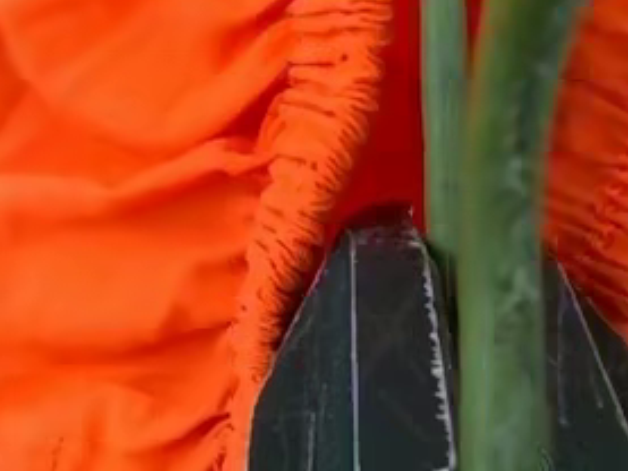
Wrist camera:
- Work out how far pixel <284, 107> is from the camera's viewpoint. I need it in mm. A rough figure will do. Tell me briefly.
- Close to 90 millimeters.
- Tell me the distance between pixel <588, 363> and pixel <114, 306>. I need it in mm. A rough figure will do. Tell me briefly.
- 78 millimeters or so.
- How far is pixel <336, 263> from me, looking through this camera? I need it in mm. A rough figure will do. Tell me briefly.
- Roughly 73 millimeters from the viewpoint.
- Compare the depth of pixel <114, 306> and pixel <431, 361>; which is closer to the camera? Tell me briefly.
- Looks like pixel <431, 361>.
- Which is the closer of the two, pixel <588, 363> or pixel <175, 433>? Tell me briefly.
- pixel <588, 363>
